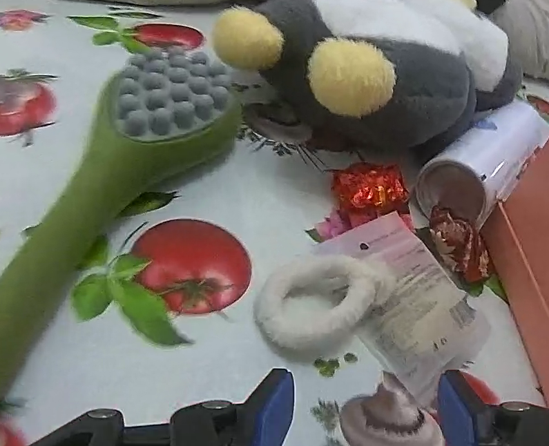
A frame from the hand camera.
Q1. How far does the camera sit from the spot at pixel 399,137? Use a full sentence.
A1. From the look of it, the spot at pixel 399,137 is 0.359 m from the camera.

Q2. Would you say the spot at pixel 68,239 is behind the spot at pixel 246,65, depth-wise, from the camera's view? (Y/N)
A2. N.

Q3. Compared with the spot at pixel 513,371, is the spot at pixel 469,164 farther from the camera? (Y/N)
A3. Y.

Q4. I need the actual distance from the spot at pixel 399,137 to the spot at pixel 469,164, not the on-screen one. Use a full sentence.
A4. Measured in 3D, the distance from the spot at pixel 399,137 to the spot at pixel 469,164 is 0.054 m.

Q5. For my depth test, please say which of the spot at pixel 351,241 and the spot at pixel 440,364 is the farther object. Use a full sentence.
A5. Of the spot at pixel 351,241 and the spot at pixel 440,364, the one farther from the camera is the spot at pixel 351,241.

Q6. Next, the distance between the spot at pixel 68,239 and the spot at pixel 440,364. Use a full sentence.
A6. The estimated distance from the spot at pixel 440,364 to the spot at pixel 68,239 is 0.216 m.

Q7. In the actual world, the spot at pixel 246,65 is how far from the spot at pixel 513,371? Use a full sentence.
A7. The spot at pixel 246,65 and the spot at pixel 513,371 are 0.286 m apart.

